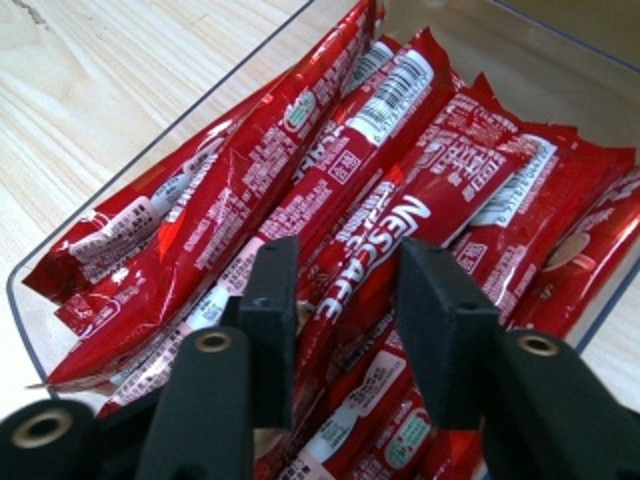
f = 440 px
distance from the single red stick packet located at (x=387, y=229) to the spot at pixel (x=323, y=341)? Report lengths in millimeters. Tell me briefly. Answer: About 30mm.
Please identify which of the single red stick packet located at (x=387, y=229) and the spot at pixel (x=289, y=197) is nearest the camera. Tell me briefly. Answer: It looks like the single red stick packet located at (x=387, y=229) is nearer.
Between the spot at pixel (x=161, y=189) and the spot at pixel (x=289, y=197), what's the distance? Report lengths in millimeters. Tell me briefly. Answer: Approximately 37mm.
